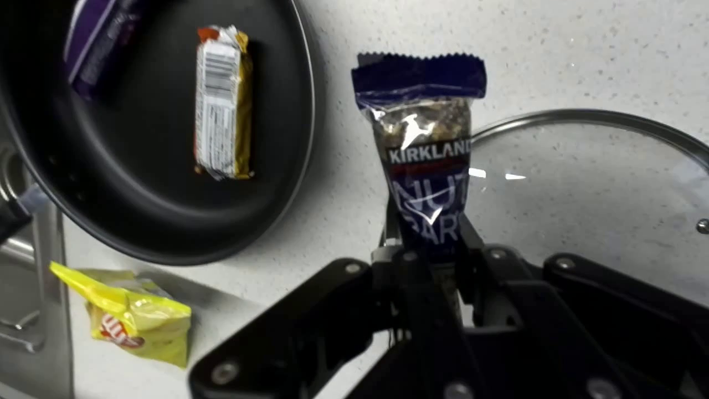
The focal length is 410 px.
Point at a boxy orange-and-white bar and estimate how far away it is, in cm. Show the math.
Location: (219, 110)
Endpoints: (222, 28), (224, 178)
Size in the image = √((224 − 222)² + (178 − 28)²) = 150 px
Real size ≈ 11.6 cm
Depth = focal length × real size ÷ size in the image = 410 × 11.6 ÷ 150 = 31.7 cm
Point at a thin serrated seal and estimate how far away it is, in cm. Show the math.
Location: (419, 77)
Endpoints: (352, 82), (486, 73)
Size in the image = √((486 − 352)² + (82 − 73)²) = 134 px
Real size ≈ 4.3 cm
Depth = focal length × real size ÷ size in the image = 410 × 4.3 ÷ 134 = 13.2 cm
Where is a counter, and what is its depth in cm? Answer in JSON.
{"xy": [542, 61], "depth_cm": 28.2}
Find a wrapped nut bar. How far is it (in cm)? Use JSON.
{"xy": [424, 149], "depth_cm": 13.3}
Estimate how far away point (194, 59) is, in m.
0.340
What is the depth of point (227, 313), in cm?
41.7
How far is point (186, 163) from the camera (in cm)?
37.0
